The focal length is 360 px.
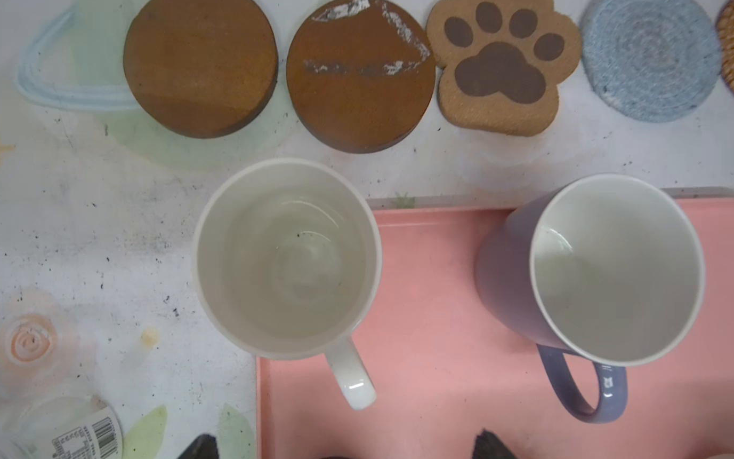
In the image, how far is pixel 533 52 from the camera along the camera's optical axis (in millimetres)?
290

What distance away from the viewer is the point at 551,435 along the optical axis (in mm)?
251

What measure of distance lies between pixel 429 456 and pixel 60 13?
1.349ft

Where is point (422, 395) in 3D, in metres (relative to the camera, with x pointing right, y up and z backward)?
(0.038, -0.109, -0.248)

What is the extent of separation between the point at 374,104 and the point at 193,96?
0.131 metres

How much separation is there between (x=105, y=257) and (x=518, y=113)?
318 millimetres

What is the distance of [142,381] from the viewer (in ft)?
0.771

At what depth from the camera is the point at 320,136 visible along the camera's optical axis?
0.264 m

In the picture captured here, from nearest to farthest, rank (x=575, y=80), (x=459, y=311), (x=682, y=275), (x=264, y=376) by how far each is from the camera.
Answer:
(x=682, y=275) < (x=264, y=376) < (x=459, y=311) < (x=575, y=80)

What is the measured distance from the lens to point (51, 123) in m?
0.259

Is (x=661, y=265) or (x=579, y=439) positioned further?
(x=579, y=439)

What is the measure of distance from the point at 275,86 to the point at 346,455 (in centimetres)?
25.4

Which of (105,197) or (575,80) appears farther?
(575,80)

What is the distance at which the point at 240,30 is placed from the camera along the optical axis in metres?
0.270

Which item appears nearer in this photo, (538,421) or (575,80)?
(538,421)

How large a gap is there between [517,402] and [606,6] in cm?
29.4

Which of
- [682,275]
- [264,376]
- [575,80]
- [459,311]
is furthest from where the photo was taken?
[575,80]

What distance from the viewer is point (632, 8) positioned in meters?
0.304

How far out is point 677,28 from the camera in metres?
0.304

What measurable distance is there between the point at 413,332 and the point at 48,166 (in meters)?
0.287

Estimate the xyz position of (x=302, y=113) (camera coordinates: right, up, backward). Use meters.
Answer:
(-0.047, 0.077, -0.263)

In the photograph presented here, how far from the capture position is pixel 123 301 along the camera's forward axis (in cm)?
24.2

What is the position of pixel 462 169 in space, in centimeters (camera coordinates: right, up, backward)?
(7.1, 4.1, -27.8)
